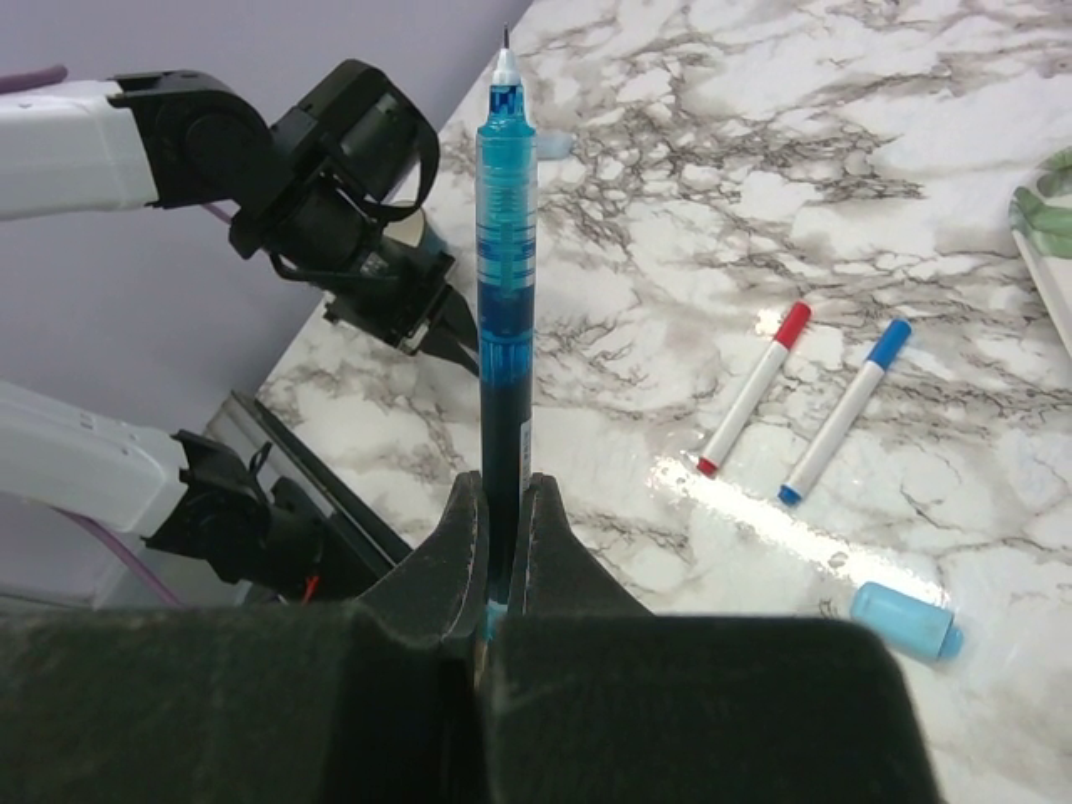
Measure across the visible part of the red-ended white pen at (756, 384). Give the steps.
Real size: about 12.4 cm
Edges: (702, 473), (806, 305)
Size in pixels = sqrt((806 - 702)^2 + (473 - 305)^2) = 198 px
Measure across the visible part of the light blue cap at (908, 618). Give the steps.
Real size: about 2.4 cm
Edges: (898, 648), (916, 599)
Size in pixels = sqrt((916 - 898)^2 + (648 - 599)^2) = 52 px
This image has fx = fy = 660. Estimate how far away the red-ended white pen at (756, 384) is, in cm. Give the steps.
Distance from the camera = focal length * real size / size in pixels = 660 * 12.4 / 198 = 41.3 cm
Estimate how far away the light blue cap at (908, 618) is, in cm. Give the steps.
Distance from the camera = focal length * real size / size in pixels = 660 * 2.4 / 52 = 30.5 cm
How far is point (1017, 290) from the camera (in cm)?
35.2
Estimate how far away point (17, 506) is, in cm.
66.7
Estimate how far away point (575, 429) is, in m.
0.474
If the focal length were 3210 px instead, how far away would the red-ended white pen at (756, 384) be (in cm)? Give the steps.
Distance from the camera = focal length * real size / size in pixels = 3210 * 12.4 / 198 = 201.0 cm
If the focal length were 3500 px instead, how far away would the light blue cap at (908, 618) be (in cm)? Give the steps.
Distance from the camera = focal length * real size / size in pixels = 3500 * 2.4 / 52 = 161.5 cm
